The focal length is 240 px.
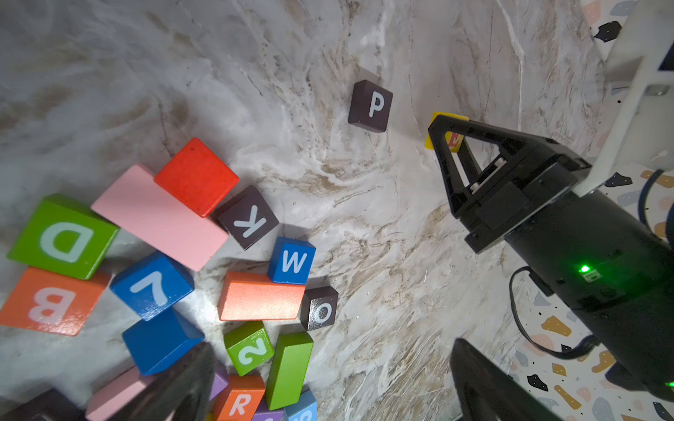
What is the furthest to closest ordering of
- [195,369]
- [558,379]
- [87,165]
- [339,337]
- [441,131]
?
1. [558,379]
2. [339,337]
3. [441,131]
4. [87,165]
5. [195,369]

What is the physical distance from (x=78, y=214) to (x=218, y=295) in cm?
8.9

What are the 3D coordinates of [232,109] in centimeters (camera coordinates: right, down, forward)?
(-6.3, -6.5, 14.9)

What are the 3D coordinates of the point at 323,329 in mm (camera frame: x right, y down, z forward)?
(-10, 103, 235)

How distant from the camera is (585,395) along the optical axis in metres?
0.544

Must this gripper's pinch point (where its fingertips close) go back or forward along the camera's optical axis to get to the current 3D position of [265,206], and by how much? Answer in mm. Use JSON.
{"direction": "forward", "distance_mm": 65}

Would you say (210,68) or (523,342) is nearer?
(210,68)

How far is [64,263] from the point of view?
0.374 feet

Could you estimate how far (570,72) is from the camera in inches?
15.21

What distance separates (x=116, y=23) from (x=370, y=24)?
0.160 m

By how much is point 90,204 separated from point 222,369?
0.442ft

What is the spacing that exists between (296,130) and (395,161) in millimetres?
107

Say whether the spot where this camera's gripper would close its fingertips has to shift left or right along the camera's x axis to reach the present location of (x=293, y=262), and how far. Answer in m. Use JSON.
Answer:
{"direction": "left", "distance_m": 0.030}

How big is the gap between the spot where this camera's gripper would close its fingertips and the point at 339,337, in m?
0.168

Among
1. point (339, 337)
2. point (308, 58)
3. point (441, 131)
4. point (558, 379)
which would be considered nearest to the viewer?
point (308, 58)

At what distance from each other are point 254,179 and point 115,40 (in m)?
0.091

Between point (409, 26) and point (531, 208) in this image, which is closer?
point (531, 208)

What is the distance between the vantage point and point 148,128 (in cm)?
13.0

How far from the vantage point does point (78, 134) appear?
0.384 feet

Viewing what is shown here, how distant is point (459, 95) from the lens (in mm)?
258

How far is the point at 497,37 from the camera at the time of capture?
0.880ft

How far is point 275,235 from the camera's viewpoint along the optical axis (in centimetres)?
18.4

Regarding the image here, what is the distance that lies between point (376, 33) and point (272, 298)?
211 mm

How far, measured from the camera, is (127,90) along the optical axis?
4.81 inches

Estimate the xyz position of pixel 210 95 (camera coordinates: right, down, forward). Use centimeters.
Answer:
(-7.3, -6.9, 14.1)

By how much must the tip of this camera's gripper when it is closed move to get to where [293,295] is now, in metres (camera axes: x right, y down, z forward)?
(-0.032, 0.006, 0.093)

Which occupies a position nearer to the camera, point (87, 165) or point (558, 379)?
point (87, 165)
